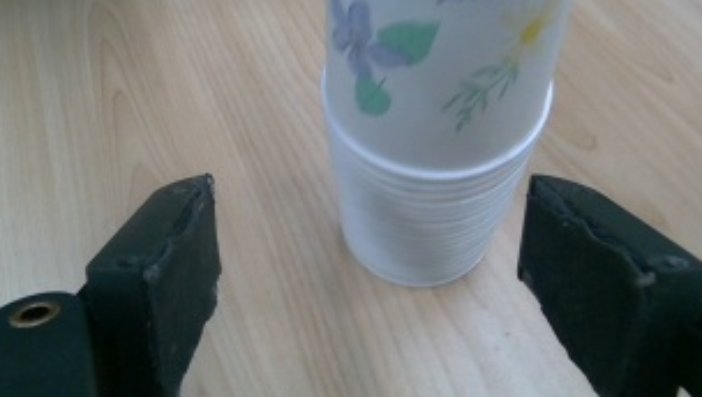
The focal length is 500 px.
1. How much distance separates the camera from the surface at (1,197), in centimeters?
about 26.6cm
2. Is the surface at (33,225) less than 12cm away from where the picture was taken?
no
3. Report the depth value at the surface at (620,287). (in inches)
about 2.9in
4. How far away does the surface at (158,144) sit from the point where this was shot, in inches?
about 10.9in
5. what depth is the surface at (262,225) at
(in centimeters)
about 25.1cm
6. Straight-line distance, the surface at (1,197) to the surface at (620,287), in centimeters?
about 30.1cm
